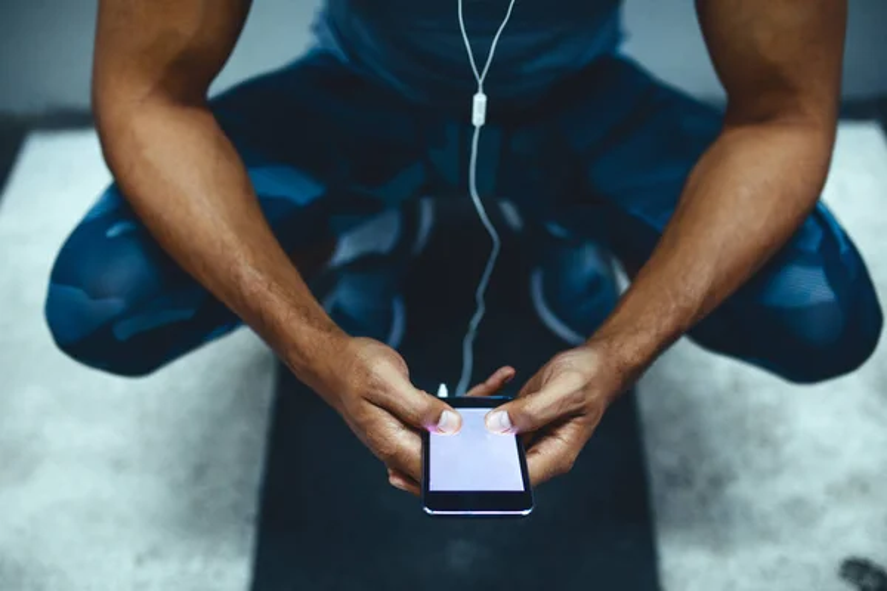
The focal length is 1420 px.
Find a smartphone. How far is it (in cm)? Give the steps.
Location: (475, 467)
Endpoints: (454, 398), (490, 514)
Span in pixels = √((490 - 454)² + (514 - 398)²) = 121 px
Actual span ≈ 8.5 cm
Distance = focal length · actual span / span in pixels = 1420 · 8.5 / 121 = 99.8 cm
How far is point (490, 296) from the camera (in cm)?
139.5
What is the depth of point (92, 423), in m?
1.28
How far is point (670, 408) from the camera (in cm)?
130.2
